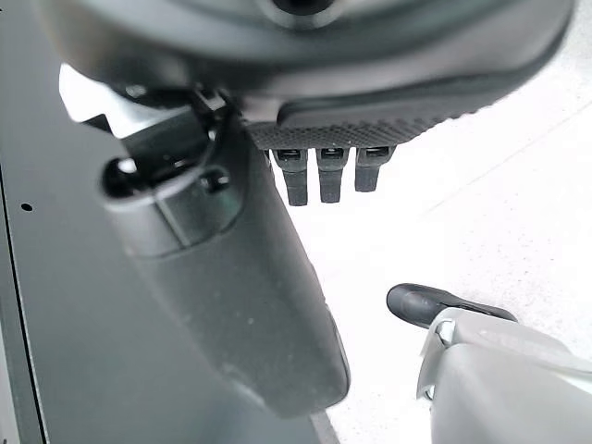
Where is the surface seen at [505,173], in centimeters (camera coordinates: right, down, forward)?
(35.9, -10.0, 46.4)

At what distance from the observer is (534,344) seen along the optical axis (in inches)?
8.38

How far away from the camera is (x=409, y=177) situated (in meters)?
0.526

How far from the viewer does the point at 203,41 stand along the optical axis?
42mm

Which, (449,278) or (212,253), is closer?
(212,253)

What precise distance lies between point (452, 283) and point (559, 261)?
153 millimetres

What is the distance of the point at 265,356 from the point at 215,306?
2.4 centimetres

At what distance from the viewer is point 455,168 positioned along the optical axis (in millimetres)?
496

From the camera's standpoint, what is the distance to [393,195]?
0.534m

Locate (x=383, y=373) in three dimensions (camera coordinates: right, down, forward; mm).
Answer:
(162, 251, 495)

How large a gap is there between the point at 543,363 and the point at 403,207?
1.190 ft

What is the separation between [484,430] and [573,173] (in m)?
0.477

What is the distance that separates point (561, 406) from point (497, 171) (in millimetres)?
423

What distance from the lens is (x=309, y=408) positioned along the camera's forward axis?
98 millimetres

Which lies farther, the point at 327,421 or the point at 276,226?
the point at 327,421

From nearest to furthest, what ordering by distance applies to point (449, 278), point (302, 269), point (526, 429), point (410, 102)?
point (410, 102) → point (302, 269) → point (526, 429) → point (449, 278)

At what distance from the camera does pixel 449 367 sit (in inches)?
7.92

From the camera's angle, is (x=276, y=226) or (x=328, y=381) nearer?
(x=276, y=226)

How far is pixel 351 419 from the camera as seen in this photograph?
1.665 ft

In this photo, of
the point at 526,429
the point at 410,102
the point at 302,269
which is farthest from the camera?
the point at 526,429

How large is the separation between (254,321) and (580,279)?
1.830ft

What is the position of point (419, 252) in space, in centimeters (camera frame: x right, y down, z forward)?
(22.9, 3.5, 50.0)

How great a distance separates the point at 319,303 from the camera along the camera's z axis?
8.6 centimetres
